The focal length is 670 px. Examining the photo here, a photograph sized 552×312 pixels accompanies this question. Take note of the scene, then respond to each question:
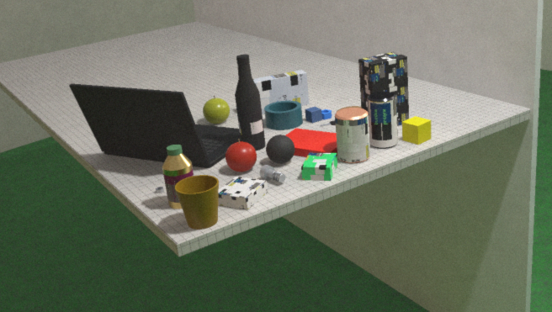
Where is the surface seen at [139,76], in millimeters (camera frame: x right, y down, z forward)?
(-487, -282, 2400)

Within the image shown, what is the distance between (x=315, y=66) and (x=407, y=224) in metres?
0.622

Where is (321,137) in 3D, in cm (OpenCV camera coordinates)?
(10.8, -4.5, 162.2)

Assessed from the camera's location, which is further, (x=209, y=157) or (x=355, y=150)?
(x=209, y=157)

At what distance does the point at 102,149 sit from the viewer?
1714 millimetres

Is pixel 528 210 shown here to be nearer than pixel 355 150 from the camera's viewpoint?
No

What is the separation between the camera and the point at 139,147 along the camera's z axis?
163.8 centimetres

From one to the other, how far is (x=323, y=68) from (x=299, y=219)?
2.967 ft

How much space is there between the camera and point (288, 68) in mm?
2305

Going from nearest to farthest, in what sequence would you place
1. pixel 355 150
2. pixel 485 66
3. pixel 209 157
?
1. pixel 355 150
2. pixel 209 157
3. pixel 485 66

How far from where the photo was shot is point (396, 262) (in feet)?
7.954

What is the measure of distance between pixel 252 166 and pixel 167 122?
0.216 metres

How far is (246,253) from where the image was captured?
2.826m

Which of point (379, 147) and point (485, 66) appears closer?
point (379, 147)

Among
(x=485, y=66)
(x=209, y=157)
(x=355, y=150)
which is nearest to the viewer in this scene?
(x=355, y=150)

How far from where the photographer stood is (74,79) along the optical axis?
2.459 meters

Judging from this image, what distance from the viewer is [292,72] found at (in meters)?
1.903

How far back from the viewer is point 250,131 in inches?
63.85

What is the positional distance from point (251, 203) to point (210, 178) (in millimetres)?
101

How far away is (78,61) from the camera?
2714mm

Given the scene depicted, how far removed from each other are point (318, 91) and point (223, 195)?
756mm

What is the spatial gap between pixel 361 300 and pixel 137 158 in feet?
3.712

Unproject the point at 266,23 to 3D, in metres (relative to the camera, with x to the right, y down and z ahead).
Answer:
(-0.039, -0.537, 2.713)
